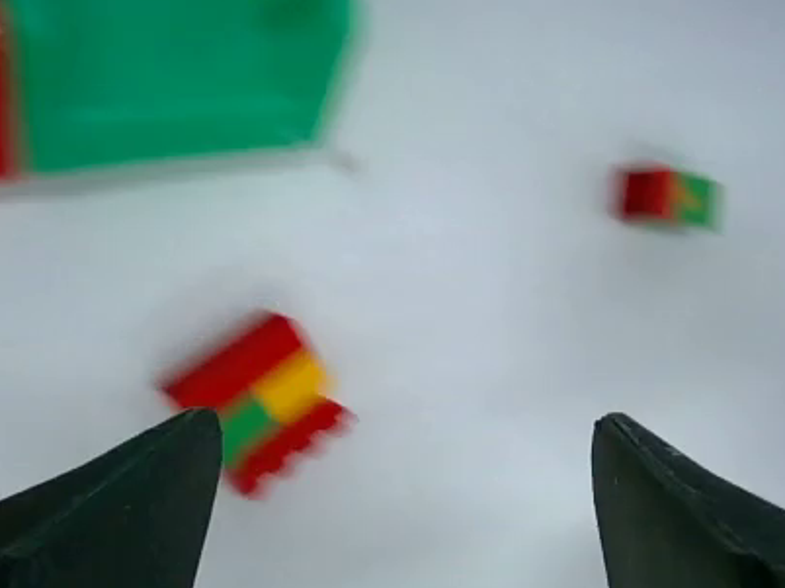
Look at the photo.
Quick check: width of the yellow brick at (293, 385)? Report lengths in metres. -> Approx. 0.030m.
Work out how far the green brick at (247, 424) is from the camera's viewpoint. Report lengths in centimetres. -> Approx. 33.1cm.
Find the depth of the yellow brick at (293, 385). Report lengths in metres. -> Approx. 0.340m.
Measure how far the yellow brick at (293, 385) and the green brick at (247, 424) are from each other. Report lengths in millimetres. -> Approx. 26mm.
